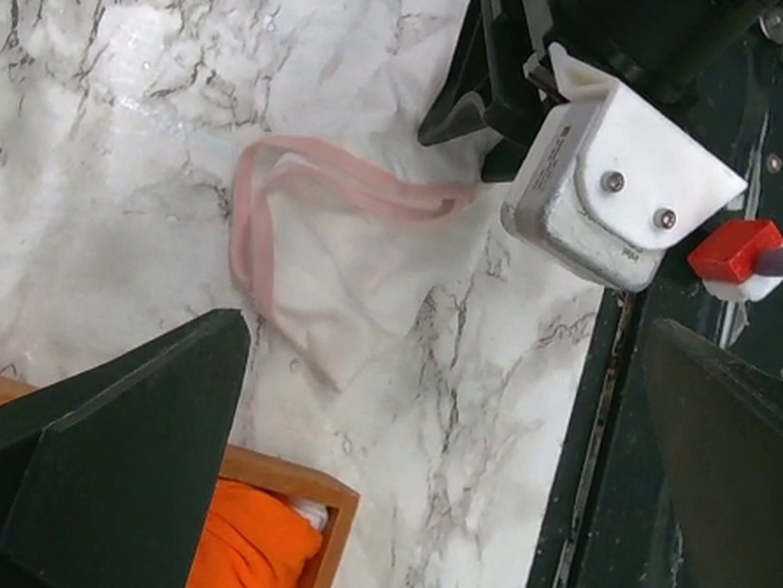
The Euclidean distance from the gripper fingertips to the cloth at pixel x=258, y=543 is 5.7 inches.
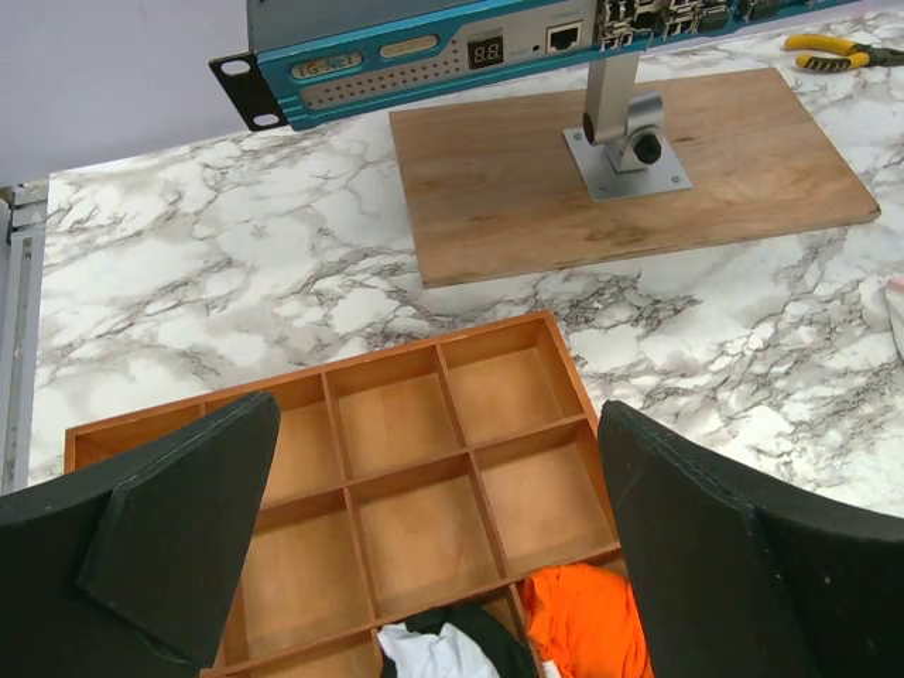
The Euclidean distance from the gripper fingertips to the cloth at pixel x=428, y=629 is 8.6 inches.
